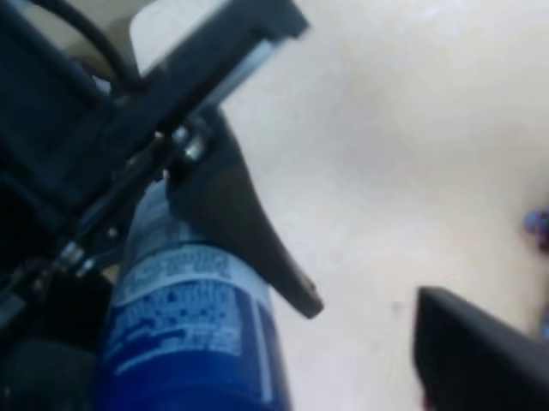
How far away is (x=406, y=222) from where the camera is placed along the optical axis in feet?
1.402

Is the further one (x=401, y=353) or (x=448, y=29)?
(x=448, y=29)

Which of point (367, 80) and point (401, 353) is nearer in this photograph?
point (401, 353)

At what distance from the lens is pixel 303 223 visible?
458 mm

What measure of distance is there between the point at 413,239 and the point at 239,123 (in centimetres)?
20.7

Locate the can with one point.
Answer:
(193, 335)

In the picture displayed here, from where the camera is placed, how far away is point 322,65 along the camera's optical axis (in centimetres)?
50.7

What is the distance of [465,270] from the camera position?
399 millimetres

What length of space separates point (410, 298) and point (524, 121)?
168 mm

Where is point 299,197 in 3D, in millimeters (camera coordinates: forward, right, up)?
(468, 18, 17)

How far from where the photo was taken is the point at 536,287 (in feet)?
1.244

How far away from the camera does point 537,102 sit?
42.3 cm

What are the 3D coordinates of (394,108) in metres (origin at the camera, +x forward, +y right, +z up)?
(0.466, 0.101, 0.096)

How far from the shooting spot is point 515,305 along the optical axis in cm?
38.0

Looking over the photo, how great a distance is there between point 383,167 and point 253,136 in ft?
0.434

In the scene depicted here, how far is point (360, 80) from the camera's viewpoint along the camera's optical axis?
0.487 meters

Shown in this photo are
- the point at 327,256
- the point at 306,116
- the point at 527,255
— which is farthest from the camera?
the point at 306,116

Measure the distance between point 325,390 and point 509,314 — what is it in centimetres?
14.6
